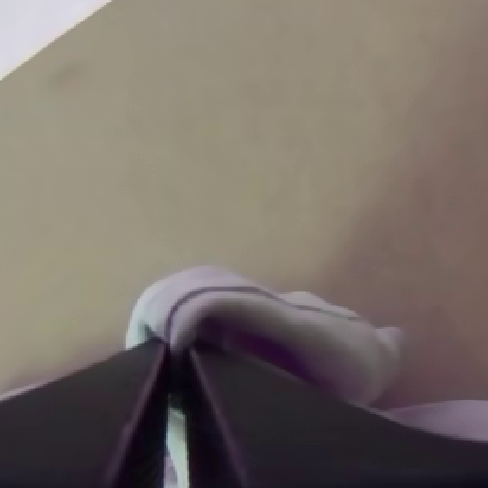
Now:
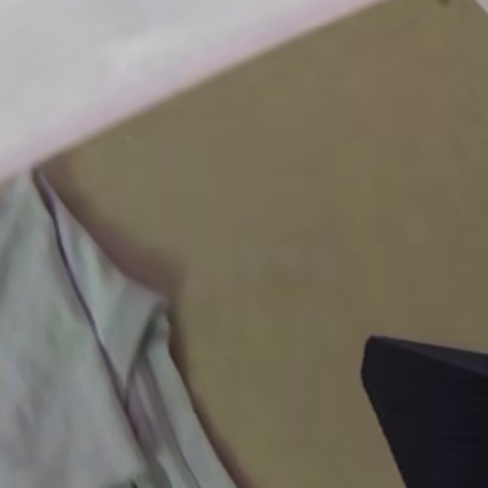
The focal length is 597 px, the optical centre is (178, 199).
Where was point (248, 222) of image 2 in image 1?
[223, 53]
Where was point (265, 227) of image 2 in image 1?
[239, 54]
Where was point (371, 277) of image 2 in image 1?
[343, 78]
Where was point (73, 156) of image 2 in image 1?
[69, 40]
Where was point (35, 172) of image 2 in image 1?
[37, 61]
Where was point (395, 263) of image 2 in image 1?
[367, 63]
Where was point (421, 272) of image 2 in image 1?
[394, 66]
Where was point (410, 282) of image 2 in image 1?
[384, 77]
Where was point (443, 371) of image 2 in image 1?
on the gripper
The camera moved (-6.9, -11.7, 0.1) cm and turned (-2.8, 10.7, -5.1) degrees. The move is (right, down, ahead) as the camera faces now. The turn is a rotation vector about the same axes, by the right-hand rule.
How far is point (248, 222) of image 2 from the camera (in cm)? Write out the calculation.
In image 1: (223, 53)
Lens distortion: small
With the camera's turn undone = (223, 53) rotated by (2.8, -10.7, 5.1) degrees = (125, 21)
Parallax in y = 21 - 222 = -201 px
Pixels from centre = 21 - 199 = -178 px
Depth = (focal length · move down - pixels from centre · move ahead) / parallax = (597 · (-11.7) - (-178) · 0.1) / (-201) = (-6984.9 - (-17.8)) / (-201) = -6967.1 / (-201) = 34.7 cm
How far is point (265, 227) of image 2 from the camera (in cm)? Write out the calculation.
In image 1: (239, 54)
Lens distortion: small
With the camera's turn undone = (239, 54) rotated by (2.8, -10.7, 5.1) degrees = (141, 24)
Parallax in y = 24 - 227 = -203 px
Pixels from centre = 24 - 199 = -175 px
Depth = (focal length · move down - pixels from centre · move ahead) / parallax = (597 · (-11.7) - (-175) · 0.1) / (-203) = (-6984.9 - (-17.5)) / (-203) = -6967.4 / (-203) = 34.3 cm
